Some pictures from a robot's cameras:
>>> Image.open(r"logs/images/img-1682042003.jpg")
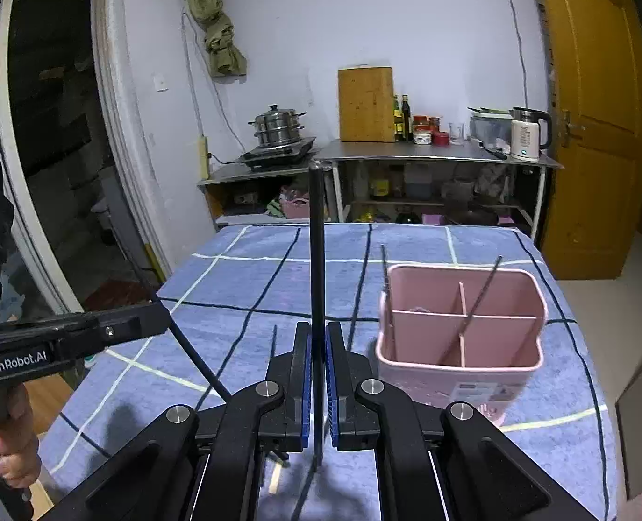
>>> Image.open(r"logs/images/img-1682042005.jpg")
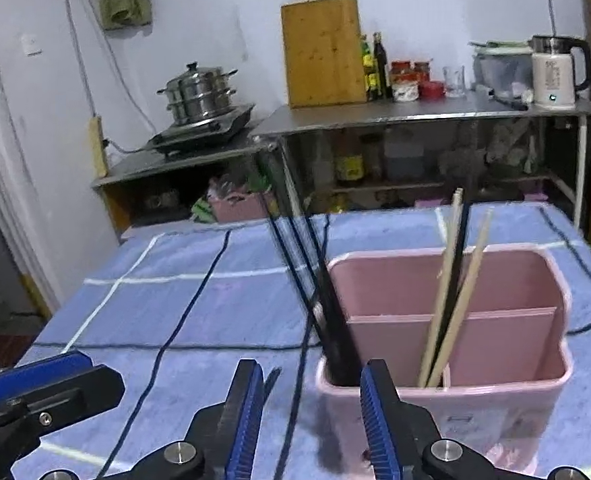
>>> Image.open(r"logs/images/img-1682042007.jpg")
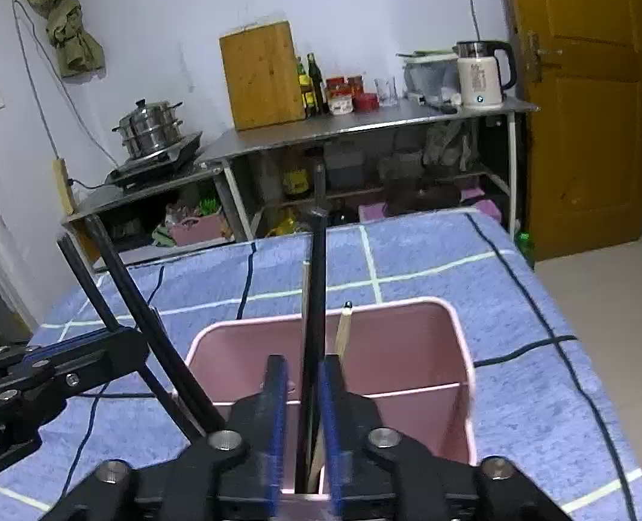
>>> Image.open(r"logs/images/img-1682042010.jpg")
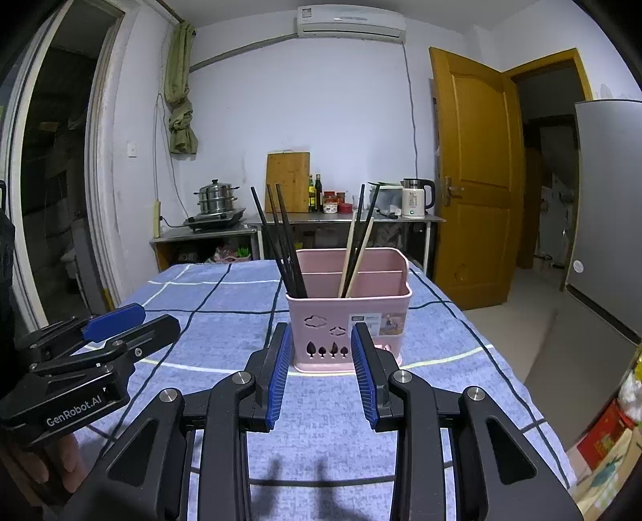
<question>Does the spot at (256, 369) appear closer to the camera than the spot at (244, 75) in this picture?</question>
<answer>Yep.</answer>
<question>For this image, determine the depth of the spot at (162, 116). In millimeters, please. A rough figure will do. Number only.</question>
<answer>1247</answer>
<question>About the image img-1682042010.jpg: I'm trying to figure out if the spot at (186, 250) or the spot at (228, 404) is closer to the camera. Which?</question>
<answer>spot at (228, 404)</answer>
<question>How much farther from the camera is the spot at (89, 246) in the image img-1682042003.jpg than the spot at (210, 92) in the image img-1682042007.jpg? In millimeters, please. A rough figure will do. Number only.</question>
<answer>1229</answer>
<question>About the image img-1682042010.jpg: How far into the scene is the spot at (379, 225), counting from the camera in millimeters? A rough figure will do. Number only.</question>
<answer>1601</answer>
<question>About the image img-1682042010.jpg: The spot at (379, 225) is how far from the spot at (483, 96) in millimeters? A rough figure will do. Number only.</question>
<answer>1293</answer>
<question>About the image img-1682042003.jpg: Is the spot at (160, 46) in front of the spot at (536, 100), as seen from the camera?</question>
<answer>Yep.</answer>
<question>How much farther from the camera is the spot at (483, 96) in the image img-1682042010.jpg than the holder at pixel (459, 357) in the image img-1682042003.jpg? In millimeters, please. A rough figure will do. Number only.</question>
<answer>905</answer>
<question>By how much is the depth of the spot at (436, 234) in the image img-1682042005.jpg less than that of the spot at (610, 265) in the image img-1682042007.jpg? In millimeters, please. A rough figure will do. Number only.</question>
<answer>776</answer>
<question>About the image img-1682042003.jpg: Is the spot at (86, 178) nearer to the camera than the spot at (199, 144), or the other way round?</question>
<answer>spot at (199, 144)</answer>
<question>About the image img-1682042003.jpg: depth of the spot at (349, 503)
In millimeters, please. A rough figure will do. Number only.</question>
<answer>194</answer>
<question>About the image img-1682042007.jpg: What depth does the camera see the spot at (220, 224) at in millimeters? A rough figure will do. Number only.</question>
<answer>1303</answer>
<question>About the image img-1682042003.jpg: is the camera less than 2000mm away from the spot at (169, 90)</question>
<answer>Yep.</answer>
